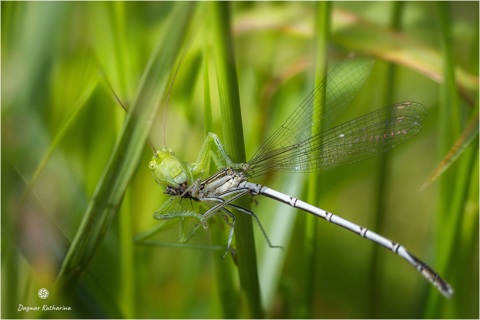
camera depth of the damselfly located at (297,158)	4 centimetres
